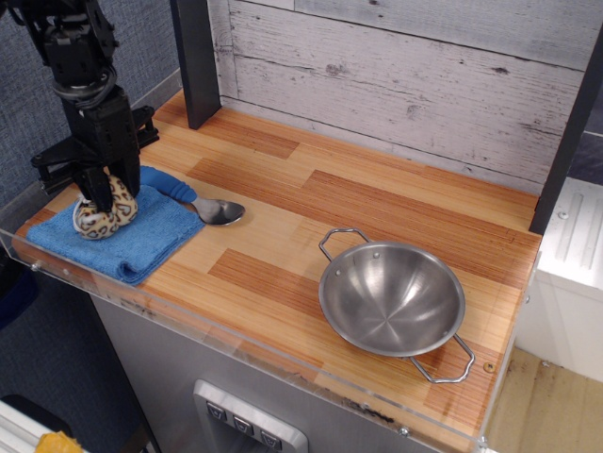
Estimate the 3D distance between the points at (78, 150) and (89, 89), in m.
0.049
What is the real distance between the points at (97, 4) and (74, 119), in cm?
8.3
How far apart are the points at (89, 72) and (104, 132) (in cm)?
4.1
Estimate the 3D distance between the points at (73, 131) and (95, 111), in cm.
5.3
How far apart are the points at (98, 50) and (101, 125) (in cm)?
4.9
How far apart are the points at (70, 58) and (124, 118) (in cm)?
5.2
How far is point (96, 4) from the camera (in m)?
0.375
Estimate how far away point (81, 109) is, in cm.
39.5
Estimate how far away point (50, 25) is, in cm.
40.1
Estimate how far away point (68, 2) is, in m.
0.337
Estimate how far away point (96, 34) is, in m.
0.375
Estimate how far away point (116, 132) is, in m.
0.406
